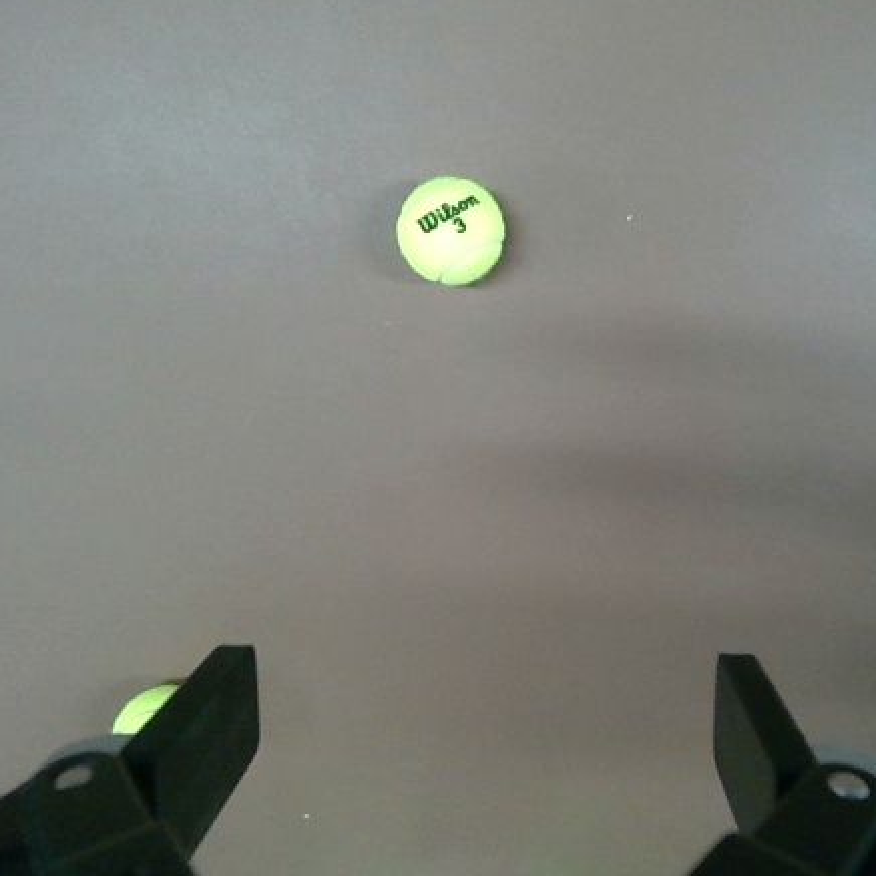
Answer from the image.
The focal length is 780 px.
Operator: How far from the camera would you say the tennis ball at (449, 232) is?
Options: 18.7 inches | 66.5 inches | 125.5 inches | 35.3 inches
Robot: 18.7 inches
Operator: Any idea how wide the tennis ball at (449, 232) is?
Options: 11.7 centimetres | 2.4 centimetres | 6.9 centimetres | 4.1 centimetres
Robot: 6.9 centimetres
